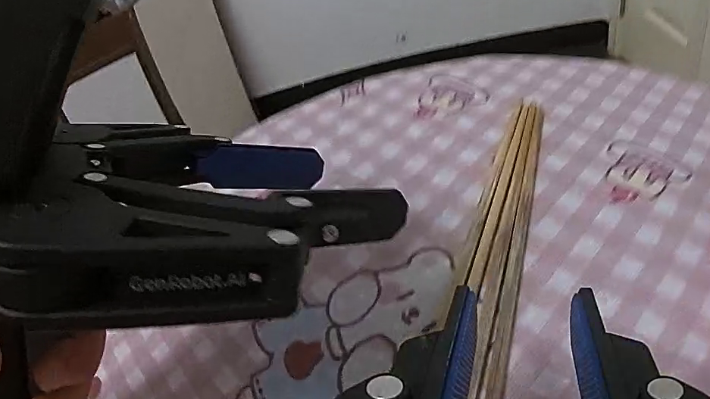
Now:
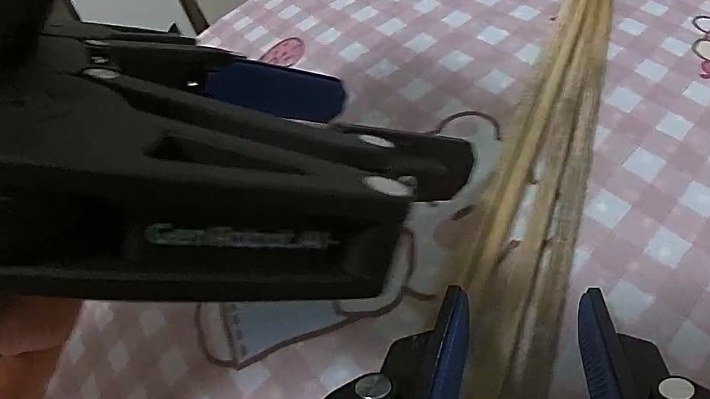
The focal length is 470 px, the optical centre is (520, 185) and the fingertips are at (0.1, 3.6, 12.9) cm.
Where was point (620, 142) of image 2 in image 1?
[543, 265]
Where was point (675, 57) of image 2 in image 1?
[590, 186]
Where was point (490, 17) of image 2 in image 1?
[443, 160]
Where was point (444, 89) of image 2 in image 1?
[411, 229]
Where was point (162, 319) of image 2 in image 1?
[184, 377]
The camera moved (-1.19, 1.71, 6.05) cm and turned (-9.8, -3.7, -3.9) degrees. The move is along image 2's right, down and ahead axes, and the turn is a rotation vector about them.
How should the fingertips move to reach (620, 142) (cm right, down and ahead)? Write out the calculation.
In image 1: (543, 265)
Lens distortion: small
Without the rotation = (543, 265) rotated by (9.8, 3.7, 3.9) degrees = (570, 186)
Disparity in x = 570 - 620 = -50 px
Pixels from centre = 570 - 520 = 50 px
Depth = (focal length * move right - pixels from centre * move ahead) / disparity = (470 * (-1.19) - 50 * 6.05) / (-50) = (-559.3 - 302.5) / (-50) = -861.8 / (-50) = 17.2 cm
Right of the camera = (x - centre x) * depth / focal length = (620 - 520) * 17.2 / 470 = 3.7 cm
Down from the camera = (y - centre y) * depth / focal length = (142 - 185) * 17.2 / 470 = -1.6 cm
From the fingertips = (right, down, depth) - fingertips = (3.7, -1.6, 17.2) - (0.1, 3.6, 12.9) = (3.6, -5.2, 4.3) cm
Would closing now pinch that exact spot? no
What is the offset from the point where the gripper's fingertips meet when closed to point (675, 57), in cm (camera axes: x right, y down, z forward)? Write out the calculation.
In image 1: (590, 186)
Lens distortion: too large to triangulate
Estimated depth ≈ 20.1 cm
Right of the camera ≈ 7.1 cm
Down from the camera ≈ -5.9 cm
From the fingertips = (right, down, depth) - fingertips = (7.1, -5.9, 20.1) - (0.1, 3.6, 12.9) = (7.0, -9.5, 7.2) cm
Would closing now pinch that exact spot? no
